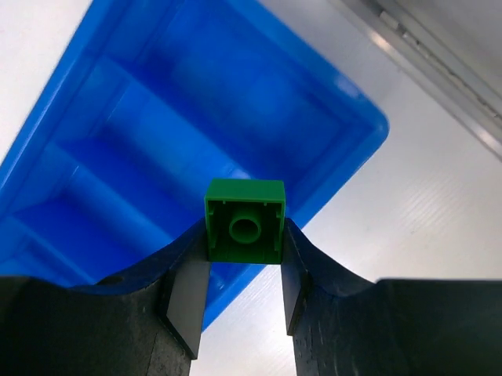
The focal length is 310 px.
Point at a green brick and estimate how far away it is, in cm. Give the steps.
Location: (245, 209)
Endpoints: (242, 262), (245, 179)
Apparent span = √((245 - 242)² + (262 - 179)²) = 83 px
True span ≈ 3.8 cm
Distance from the camera = focal length · true span / apparent span = 310 · 3.8 / 83 = 14.2 cm
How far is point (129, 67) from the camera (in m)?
0.236
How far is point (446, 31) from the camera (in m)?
0.272
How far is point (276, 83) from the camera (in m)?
0.266
